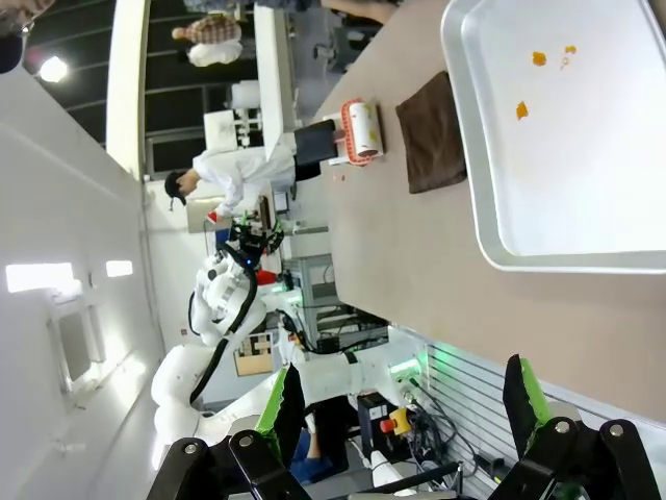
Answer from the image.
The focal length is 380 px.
the tray at (583, 136) camera distance (feet):
1.0
far object point (208, 100) vs point (514, 190):
point (208, 100)
camera-to-point (35, 95) distance (feet):
6.6
point (210, 139) distance from lens (feet):
15.3
point (83, 115) z distance from camera (feet):
14.2
